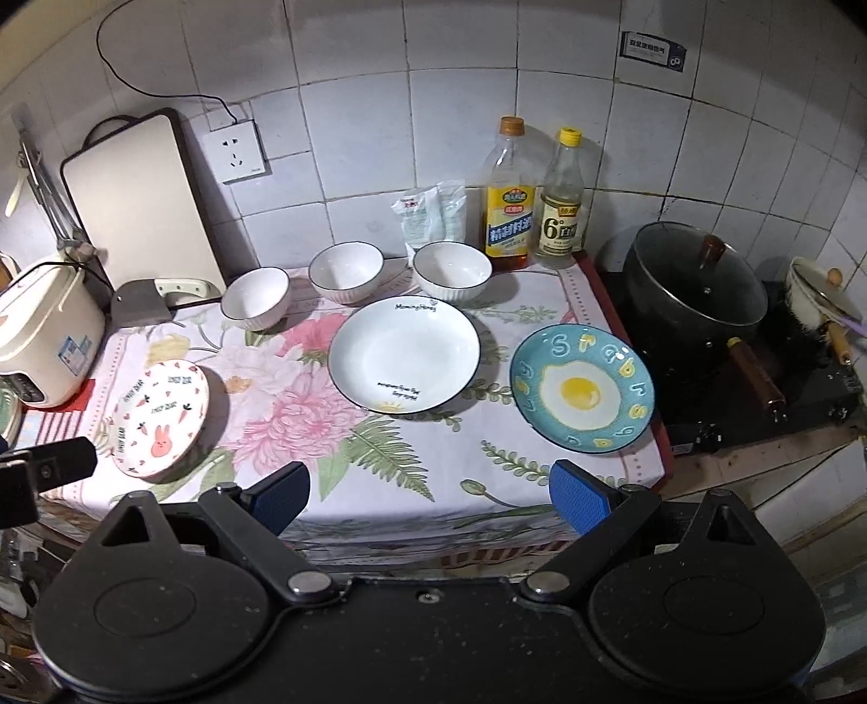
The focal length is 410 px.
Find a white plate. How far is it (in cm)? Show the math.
Pixel: (405, 353)
Opposite edges: (329, 354), (479, 354)
Apparent span = 479 - 329 = 150 px
Actual span ~ 20.2 cm
Depth = focal length * actual span / apparent span = 410 * 20.2 / 150 = 55.2 cm
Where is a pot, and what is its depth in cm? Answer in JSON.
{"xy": [691, 284], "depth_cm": 51.0}
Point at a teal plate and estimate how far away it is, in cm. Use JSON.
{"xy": [582, 387], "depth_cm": 51.4}
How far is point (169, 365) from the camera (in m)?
0.55
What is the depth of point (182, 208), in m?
0.52
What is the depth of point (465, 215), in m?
0.61
